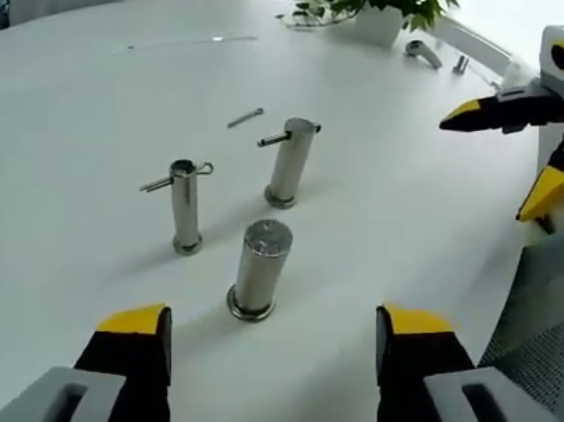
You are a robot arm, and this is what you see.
Question: Any idea how wide the bare metal pin at 262,266 is in centimeters? Reply in plain English.
Answer: The bare metal pin at 262,266: about 1.7 cm.

Question: As seen in the photo, which lies farther from the camera: the bare metal pin at 262,266 or the loose cotter pin at 245,117? Reply in plain English.
Answer: The loose cotter pin is farther.

Question: depth of the table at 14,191
Give it in centimeters. Reply in plain English.
Answer: The depth is 17.5 cm.

